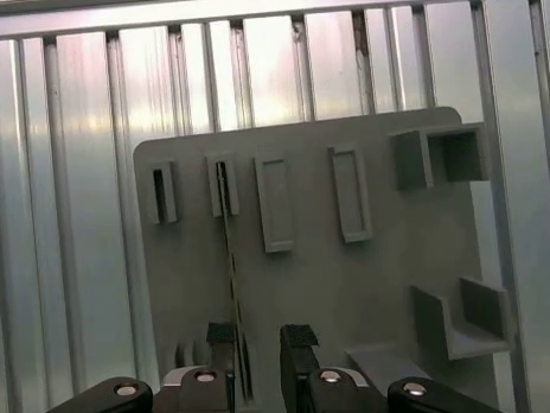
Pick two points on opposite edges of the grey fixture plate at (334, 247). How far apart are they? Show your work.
Physical span ≈ 20.4 cm
Opposite edges: (150, 295), (478, 257)
Apparent span = √((478 - 150)² + (295 - 257)²) = 330 px
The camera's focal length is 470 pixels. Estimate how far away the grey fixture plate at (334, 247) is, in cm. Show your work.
Depth = focal length × physical span / apparent span = 470 × 20.4 / 330 = 29.1 cm
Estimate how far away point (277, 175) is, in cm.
28.1
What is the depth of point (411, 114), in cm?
29.6
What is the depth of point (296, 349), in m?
0.135
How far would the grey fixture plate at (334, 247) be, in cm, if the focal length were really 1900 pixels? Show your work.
Depth = focal length × physical span / apparent span = 1900 × 20.4 / 330 = 117.5 cm
